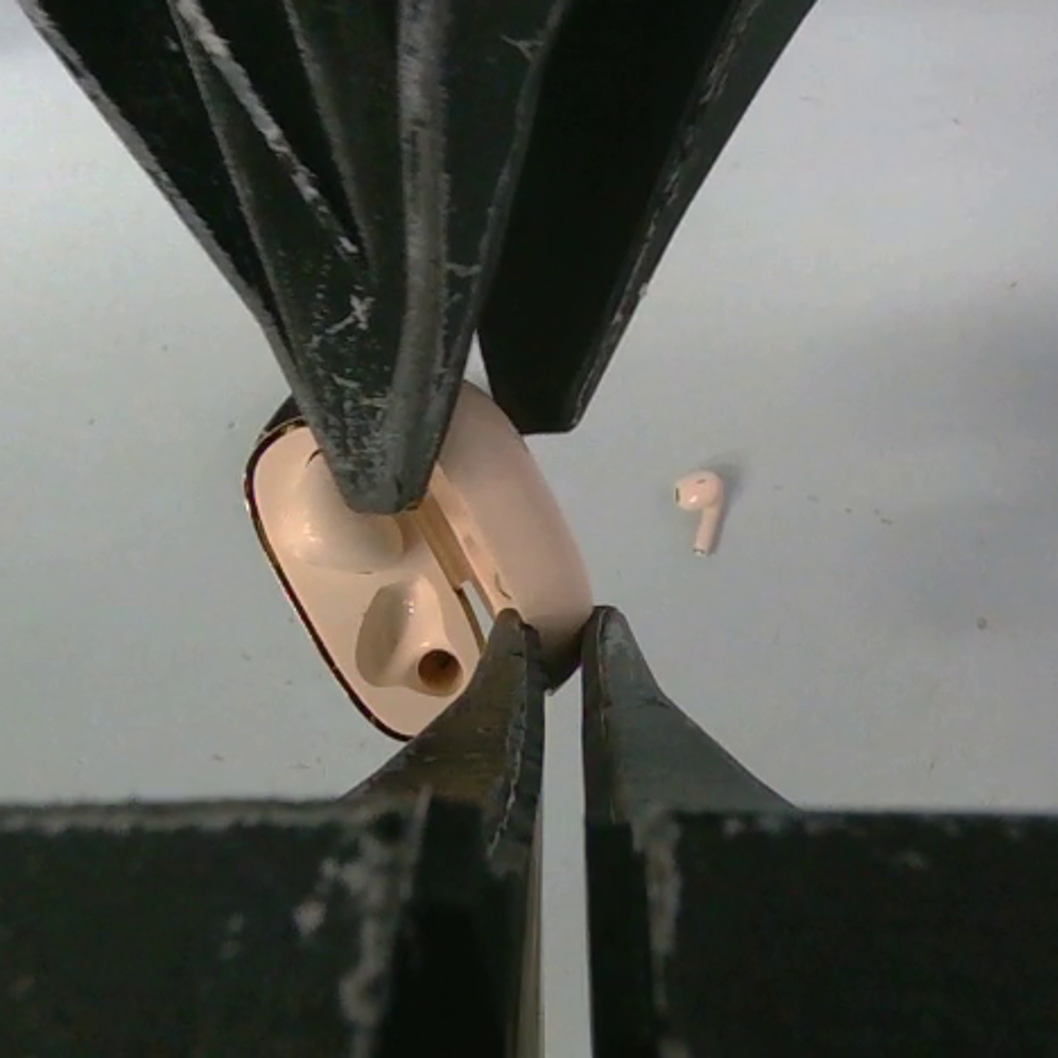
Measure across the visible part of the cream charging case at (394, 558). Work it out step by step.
True span ≈ 4.2 cm
Endpoints: (290, 598), (552, 498)
Span in pixels = sqrt((552 - 290)^2 + (598 - 498)^2) = 280 px
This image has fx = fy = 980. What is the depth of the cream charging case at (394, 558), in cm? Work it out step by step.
Distance = focal length * true span / span in pixels = 980 * 4.2 / 280 = 14.7 cm
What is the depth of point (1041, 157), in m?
0.425
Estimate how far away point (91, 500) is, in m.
0.341
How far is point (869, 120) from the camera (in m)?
0.413
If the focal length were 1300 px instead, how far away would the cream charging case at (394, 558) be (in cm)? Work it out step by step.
Distance = focal length * true span / span in pixels = 1300 * 4.2 / 280 = 19.5 cm
